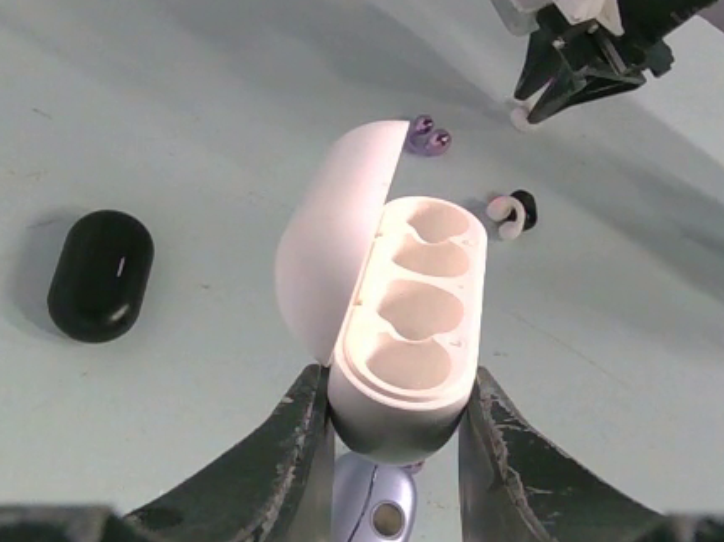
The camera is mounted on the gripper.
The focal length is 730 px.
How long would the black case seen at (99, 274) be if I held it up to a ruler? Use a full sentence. Based on the photo, the length of the black case seen at (99, 274) is estimated at 6.5 centimeters.
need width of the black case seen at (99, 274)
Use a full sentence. In reality, the black case seen at (99, 274) is 3.9 centimeters wide.
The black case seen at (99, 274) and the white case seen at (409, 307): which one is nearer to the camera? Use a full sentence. In this photo, of the black case seen at (99, 274) and the white case seen at (409, 307), the one closer to the camera is the white case.
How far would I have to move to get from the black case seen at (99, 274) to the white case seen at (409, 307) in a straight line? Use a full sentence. A string stretched from the black case seen at (99, 274) to the white case seen at (409, 307) would measure 23.9 centimeters.
